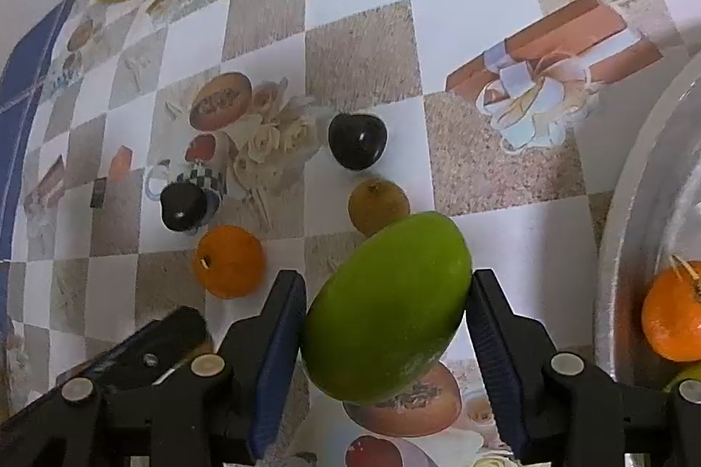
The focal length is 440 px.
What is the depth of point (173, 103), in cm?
28.7
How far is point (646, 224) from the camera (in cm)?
13.9
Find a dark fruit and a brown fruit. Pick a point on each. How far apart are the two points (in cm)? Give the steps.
Dark fruit: pixel (357, 139), depth ≈ 19.7 cm
Brown fruit: pixel (377, 201), depth ≈ 18.1 cm
Offset across the image ≈ 2.8 cm
Depth offset = 19.7 - 18.1 = 1.6 cm
Total distance = √(offset across the image² + depth offset²) = √(2.8² + 1.6²) = 3.2 cm
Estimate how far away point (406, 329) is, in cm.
10.0
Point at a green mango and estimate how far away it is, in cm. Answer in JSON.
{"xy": [389, 309], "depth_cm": 10.1}
